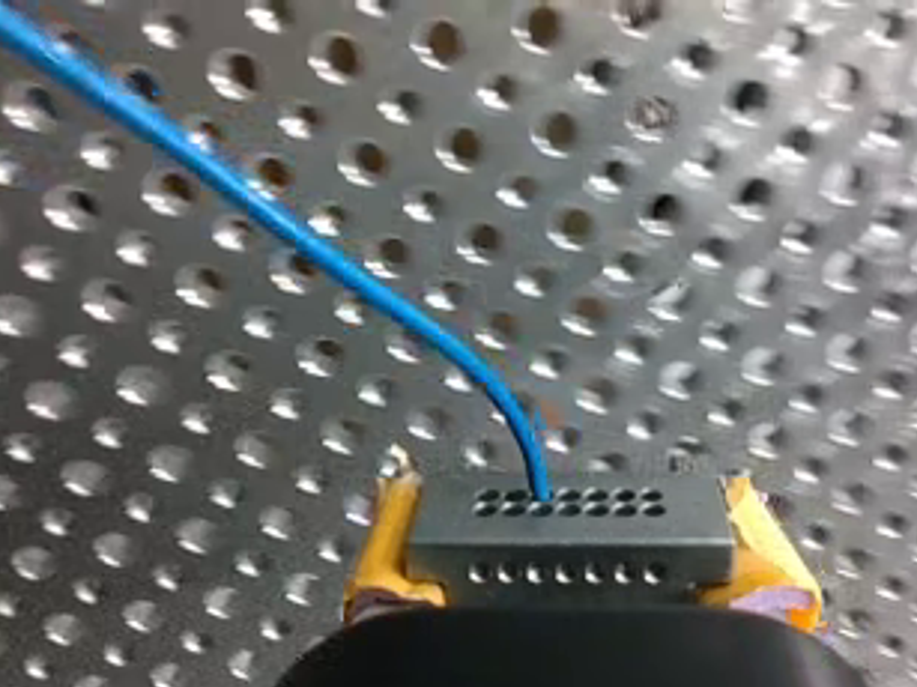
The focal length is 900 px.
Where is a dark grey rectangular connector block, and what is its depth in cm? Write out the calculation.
Pixel: (628, 542)
Edges: (410, 539), (733, 539)
Apparent size = 733 − 410 = 323 px
Real size ≈ 4.1 cm
Distance = focal length × real size ÷ apparent size = 900 × 4.1 ÷ 323 = 11.4 cm
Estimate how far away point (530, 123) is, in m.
0.185
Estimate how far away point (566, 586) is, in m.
0.115
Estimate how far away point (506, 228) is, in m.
0.194
